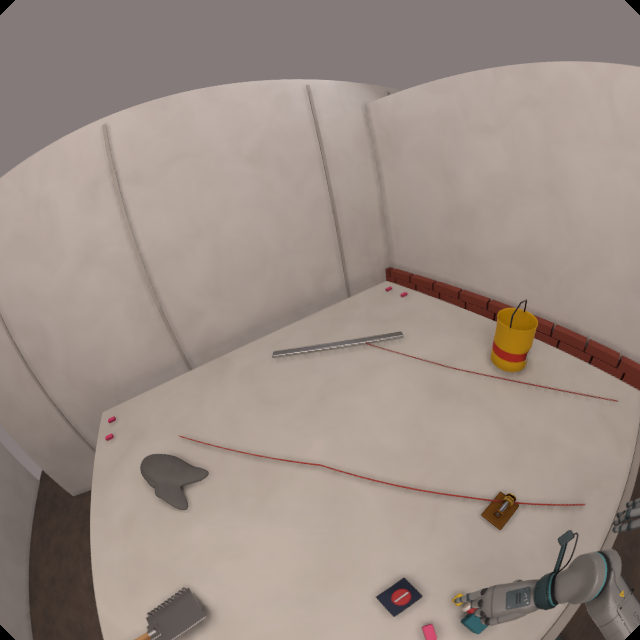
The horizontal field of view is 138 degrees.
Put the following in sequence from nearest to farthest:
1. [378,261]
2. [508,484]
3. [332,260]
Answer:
1. [508,484]
2. [332,260]
3. [378,261]

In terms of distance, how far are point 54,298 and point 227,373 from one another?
1.182m

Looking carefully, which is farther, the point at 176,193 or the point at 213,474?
the point at 176,193

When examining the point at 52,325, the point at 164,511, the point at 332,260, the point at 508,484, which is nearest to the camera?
the point at 508,484

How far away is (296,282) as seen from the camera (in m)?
1.815

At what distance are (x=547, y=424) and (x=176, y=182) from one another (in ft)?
6.774

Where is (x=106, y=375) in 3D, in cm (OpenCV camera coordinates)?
(-137.6, 35.8, 130.5)

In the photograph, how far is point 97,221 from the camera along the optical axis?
3.370 ft

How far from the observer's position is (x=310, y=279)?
1863 mm

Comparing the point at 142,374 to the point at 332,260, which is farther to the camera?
the point at 332,260

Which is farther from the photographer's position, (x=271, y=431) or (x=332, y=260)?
(x=332, y=260)

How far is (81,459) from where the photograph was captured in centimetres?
129.5

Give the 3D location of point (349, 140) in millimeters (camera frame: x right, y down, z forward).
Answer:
(213, -1295, 1613)

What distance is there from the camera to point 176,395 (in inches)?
49.78

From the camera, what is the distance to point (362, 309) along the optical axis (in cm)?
169.1

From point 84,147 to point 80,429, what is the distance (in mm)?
1848

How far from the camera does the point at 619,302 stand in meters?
0.689

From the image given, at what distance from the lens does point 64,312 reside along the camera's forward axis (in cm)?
105.4

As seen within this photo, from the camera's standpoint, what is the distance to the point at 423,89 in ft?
3.648

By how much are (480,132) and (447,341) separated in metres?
1.169

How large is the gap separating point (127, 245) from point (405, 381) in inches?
62.55

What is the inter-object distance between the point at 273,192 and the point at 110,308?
1.218 meters

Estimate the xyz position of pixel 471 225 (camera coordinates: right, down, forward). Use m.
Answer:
(0.919, -0.574, 1.367)
